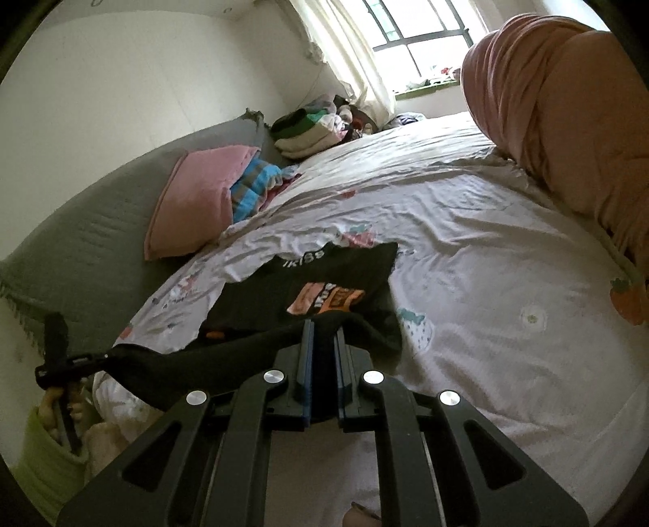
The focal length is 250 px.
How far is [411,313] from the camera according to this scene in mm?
286

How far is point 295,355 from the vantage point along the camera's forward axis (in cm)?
9.2

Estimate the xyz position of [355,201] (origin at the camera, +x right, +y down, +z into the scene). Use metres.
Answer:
(0.089, -0.176, 0.658)

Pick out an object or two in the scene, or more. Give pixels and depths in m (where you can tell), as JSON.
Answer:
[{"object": "rolled pink quilt", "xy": [568, 122]}, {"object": "pink pillow", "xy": [195, 207], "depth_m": 0.856}, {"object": "blue striped cloth", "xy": [256, 183], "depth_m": 1.012}, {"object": "grey-green headboard", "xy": [81, 227]}]

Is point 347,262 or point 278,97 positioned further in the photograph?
point 278,97

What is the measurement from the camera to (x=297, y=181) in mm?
1236

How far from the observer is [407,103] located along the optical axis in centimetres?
217.0

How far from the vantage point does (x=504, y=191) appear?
0.390 metres

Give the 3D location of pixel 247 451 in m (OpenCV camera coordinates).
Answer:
(-0.018, 0.044, 0.045)

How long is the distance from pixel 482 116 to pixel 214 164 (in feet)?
3.441

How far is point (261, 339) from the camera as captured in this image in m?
0.179

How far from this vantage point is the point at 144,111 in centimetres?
107.4

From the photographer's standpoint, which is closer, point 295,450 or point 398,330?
point 295,450

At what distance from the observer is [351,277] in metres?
0.393

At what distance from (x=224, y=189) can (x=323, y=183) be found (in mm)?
401

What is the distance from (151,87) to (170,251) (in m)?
1.348

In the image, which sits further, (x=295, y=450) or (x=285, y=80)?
(x=285, y=80)

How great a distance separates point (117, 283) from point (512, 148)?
4.229ft
